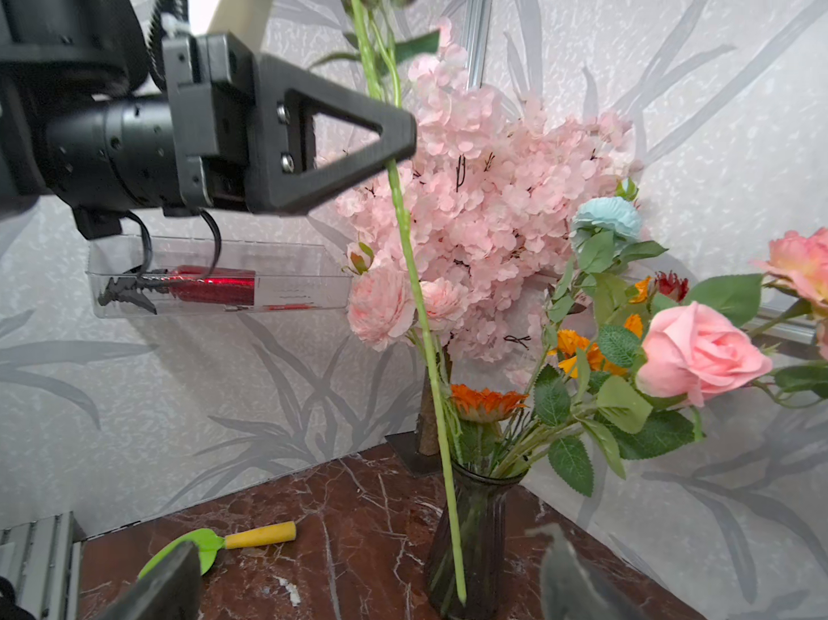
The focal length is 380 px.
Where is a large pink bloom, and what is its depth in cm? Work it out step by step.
Location: (704, 359)
Edges: (696, 405), (717, 311)
Size in pixels = sqrt((717 - 696)^2 + (405 - 311)^2) = 96 px
True size ≈ 5.3 cm
Depth = focal length * true size / size in pixels = 380 * 5.3 / 96 = 21.0 cm
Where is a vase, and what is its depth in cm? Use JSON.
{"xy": [481, 494], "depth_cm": 43.4}
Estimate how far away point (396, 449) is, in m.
0.816
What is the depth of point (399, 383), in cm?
90.8
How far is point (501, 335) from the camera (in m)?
0.686
